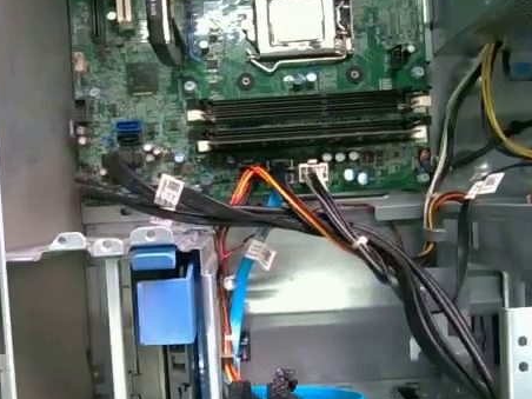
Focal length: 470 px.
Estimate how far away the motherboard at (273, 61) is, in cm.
32.3
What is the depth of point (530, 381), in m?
0.178
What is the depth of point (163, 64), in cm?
29.5
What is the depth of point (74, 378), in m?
0.298
